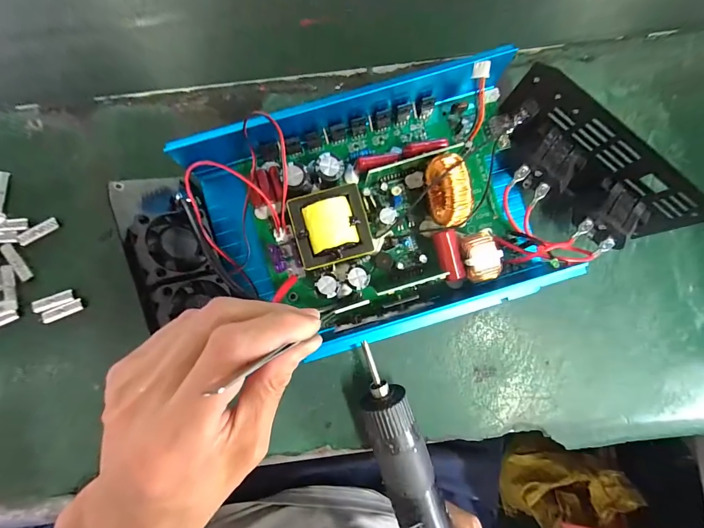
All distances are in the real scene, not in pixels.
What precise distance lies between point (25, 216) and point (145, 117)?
0.113 m

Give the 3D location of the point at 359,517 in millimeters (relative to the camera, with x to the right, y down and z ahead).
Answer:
(7, 253, 331)

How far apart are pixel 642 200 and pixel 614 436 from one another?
17.2cm

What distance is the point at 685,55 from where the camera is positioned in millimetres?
246

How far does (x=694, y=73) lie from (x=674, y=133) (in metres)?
0.047

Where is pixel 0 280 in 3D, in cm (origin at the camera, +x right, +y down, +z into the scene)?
(-25.5, 1.2, 24.0)

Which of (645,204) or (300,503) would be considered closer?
(645,204)

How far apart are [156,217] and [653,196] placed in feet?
1.010

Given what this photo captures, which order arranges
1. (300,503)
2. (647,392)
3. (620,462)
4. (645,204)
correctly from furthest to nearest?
1. (620,462)
2. (300,503)
3. (647,392)
4. (645,204)

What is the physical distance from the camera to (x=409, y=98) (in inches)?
8.45

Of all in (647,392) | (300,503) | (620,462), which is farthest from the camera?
(620,462)

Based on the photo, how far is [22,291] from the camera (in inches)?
9.47

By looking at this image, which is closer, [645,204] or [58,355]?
[645,204]

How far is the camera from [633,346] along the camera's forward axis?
0.243 m

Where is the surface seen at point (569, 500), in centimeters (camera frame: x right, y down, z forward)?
(55.8, 60.6, 84.9)

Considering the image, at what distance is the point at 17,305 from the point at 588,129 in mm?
407

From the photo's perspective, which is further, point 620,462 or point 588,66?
point 620,462

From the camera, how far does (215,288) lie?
21.1 cm

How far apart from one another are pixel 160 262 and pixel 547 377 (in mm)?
276

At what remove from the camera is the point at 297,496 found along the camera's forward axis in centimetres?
35.3

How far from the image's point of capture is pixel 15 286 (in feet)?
0.789

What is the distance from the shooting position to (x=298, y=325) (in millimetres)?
150

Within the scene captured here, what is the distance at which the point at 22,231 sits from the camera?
24.2cm
